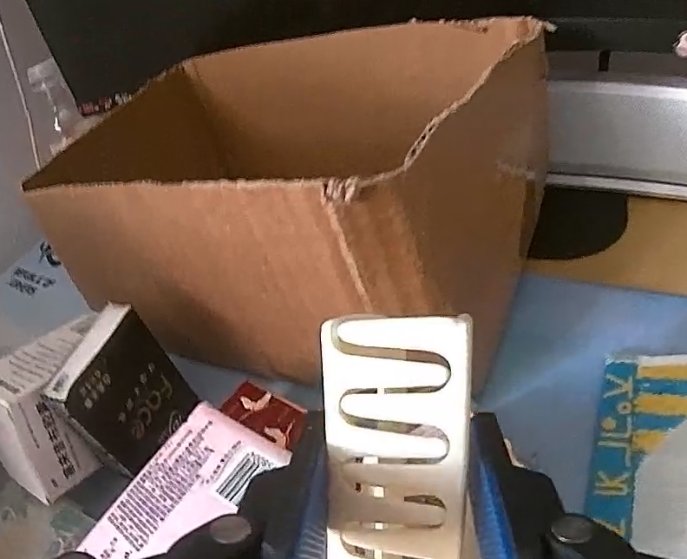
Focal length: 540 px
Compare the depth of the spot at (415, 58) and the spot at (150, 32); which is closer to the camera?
The spot at (415, 58)
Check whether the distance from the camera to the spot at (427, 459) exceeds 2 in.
Yes
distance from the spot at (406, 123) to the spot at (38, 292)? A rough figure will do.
12 in
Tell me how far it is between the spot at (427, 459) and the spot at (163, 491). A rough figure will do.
4 in
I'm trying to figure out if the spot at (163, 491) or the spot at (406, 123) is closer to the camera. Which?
The spot at (163, 491)
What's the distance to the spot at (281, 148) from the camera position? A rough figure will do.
13 in
